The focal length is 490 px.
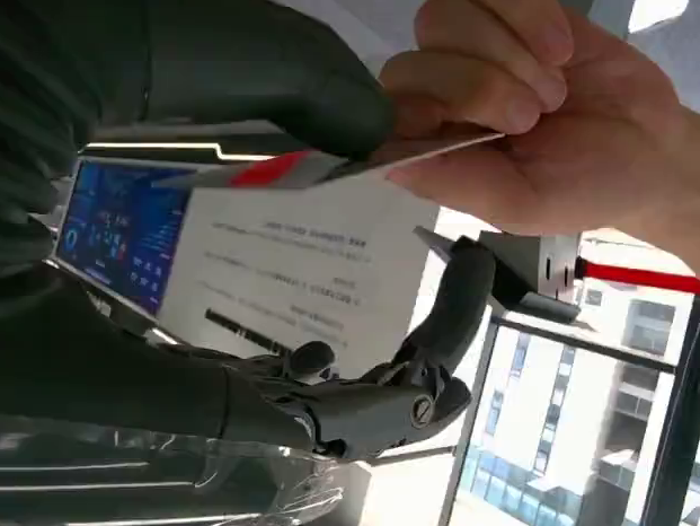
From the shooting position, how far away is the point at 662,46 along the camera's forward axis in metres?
1.62

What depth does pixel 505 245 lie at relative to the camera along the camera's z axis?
3.576ft

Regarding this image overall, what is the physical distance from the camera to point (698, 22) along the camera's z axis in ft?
4.73

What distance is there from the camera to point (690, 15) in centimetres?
142.0

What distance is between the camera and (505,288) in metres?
1.03

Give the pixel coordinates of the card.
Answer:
(356, 165)
